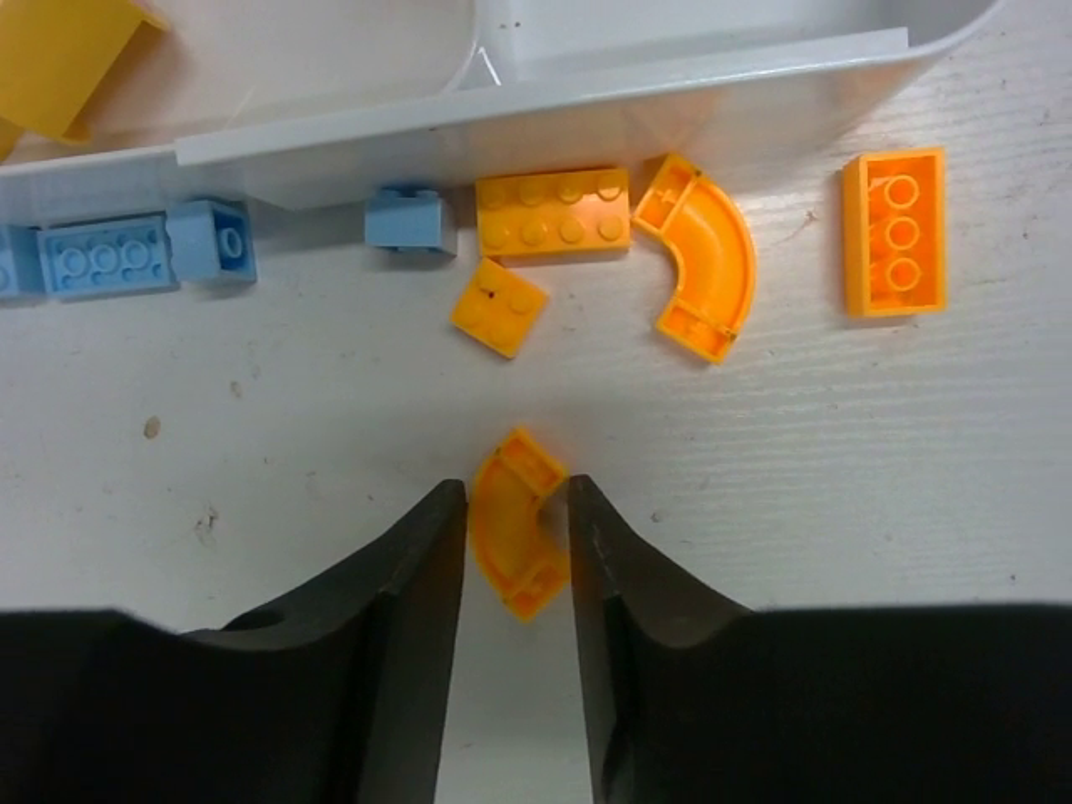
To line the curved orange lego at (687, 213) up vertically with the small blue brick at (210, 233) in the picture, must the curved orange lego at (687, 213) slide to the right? no
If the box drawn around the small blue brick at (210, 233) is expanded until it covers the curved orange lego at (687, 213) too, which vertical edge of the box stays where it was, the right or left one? left
